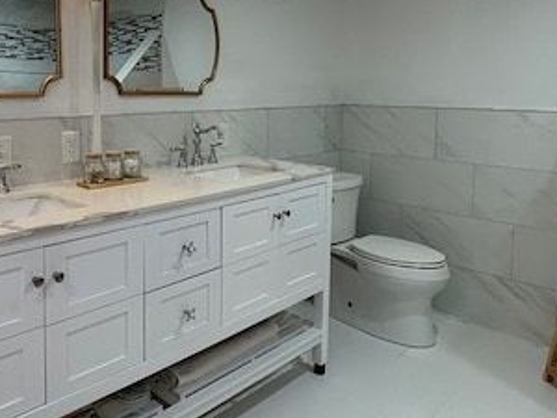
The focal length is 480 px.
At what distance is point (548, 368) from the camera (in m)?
2.59

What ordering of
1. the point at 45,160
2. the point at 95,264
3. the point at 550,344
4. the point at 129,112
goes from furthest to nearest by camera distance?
the point at 550,344 → the point at 129,112 → the point at 45,160 → the point at 95,264

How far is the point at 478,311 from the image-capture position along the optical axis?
10.1ft

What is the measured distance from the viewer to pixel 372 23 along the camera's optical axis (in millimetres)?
3069

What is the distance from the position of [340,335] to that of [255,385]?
711mm

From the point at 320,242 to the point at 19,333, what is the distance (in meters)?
1.40

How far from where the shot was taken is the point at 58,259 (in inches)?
49.1

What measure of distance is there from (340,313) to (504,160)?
3.83 ft

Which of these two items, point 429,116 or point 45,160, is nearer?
point 45,160

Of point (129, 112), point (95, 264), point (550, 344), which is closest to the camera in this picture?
point (95, 264)

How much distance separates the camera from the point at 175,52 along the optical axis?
2.13 metres

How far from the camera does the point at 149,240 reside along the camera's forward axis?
149 cm

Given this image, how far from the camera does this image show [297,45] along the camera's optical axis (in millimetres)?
2879

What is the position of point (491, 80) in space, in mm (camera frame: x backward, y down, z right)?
(-2799, -704, 1076)

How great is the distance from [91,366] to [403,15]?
257cm

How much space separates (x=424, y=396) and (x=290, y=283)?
0.73m

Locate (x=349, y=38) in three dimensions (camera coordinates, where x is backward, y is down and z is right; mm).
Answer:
(-3168, -1115, 439)

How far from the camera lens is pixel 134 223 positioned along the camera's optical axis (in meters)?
1.44

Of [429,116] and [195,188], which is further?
[429,116]

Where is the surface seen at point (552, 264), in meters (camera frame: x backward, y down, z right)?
(-2.82, 0.22, 1.27)

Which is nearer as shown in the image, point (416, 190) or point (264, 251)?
point (264, 251)

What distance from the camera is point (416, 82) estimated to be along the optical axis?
3008 mm

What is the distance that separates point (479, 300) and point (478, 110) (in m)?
1.02
